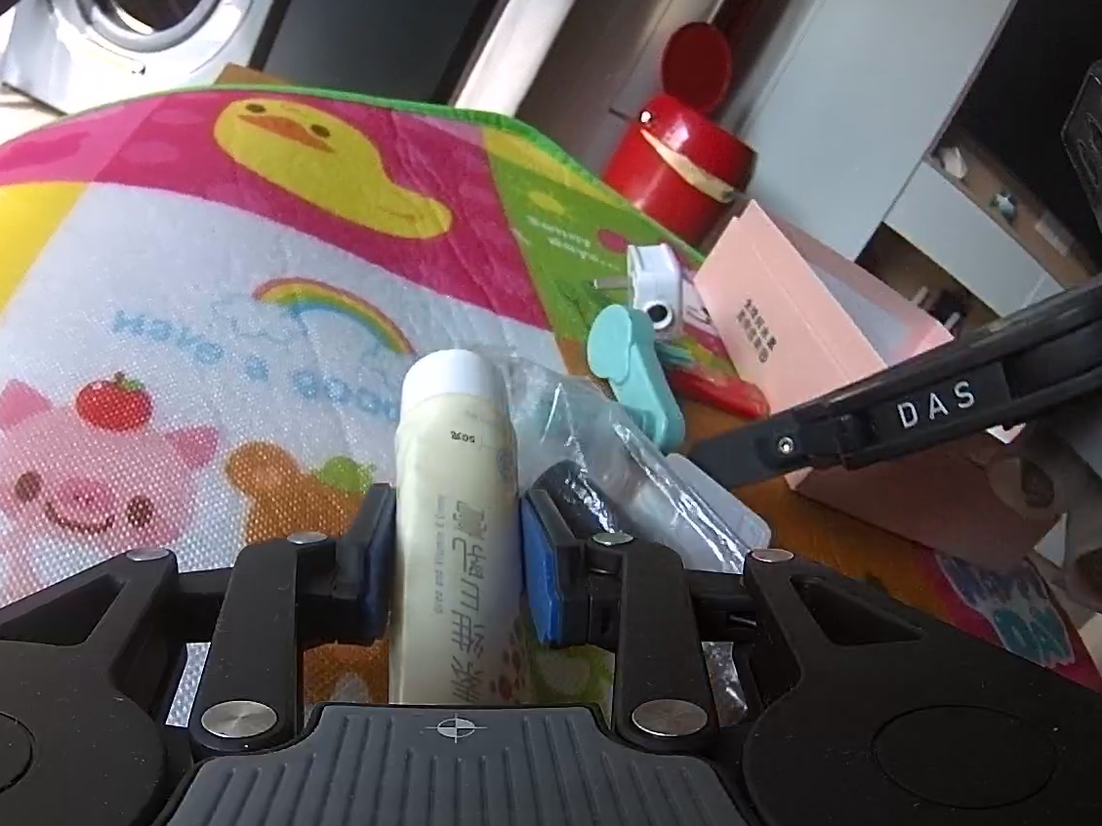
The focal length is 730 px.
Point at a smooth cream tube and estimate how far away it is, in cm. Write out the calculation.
Pixel: (452, 468)
Edge pixels: (397, 526), (517, 526)
Size in the image = 517 − 397 = 120 px
True size ≈ 2.2 cm
Distance from the camera = focal length × true size ÷ size in the image = 730 × 2.2 ÷ 120 = 13.4 cm
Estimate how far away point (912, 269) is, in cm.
189.4
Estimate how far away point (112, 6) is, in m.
1.292
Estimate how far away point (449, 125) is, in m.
0.466
